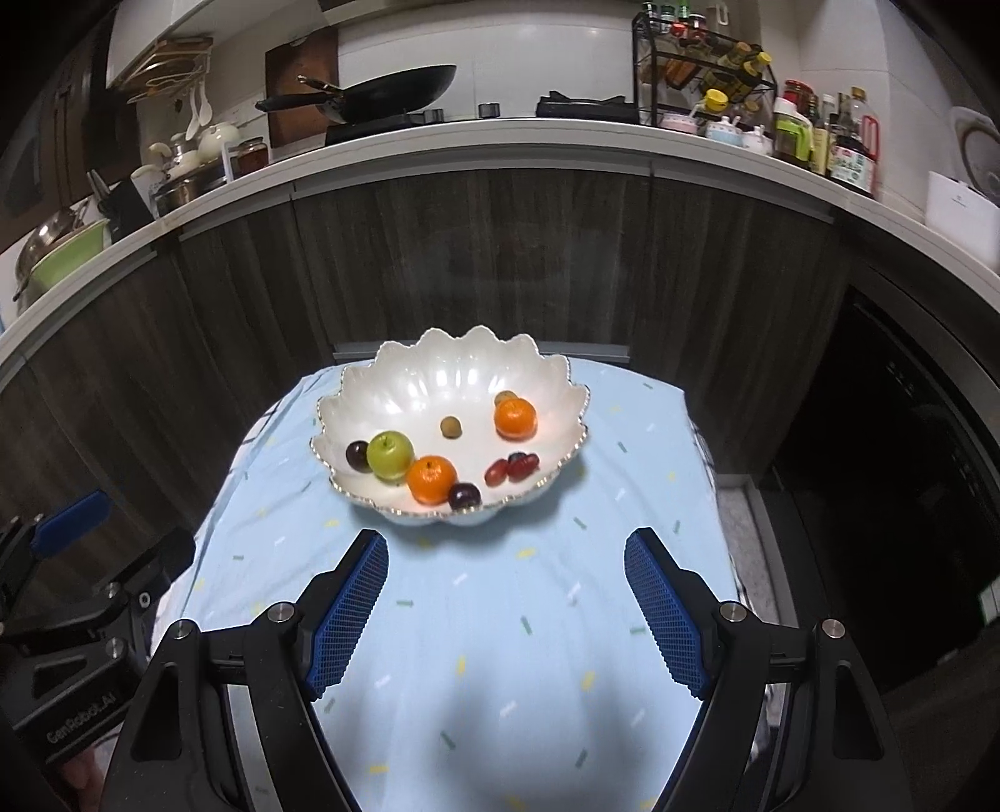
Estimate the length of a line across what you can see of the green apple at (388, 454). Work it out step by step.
Real span ~ 4.9 cm
Endpoints: (376, 475), (402, 434)
Span in pixels = sqrt((402 - 376)**2 + (475 - 434)**2) = 49 px
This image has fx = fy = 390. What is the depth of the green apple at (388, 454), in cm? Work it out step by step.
Depth = focal length * real span / span in pixels = 390 * 4.9 / 49 = 39.0 cm
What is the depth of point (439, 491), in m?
0.350
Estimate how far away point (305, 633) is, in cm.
6.7
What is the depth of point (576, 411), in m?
0.385
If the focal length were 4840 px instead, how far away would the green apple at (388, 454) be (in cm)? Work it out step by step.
Depth = focal length * real span / span in pixels = 4840 * 4.9 / 49 = 484.0 cm
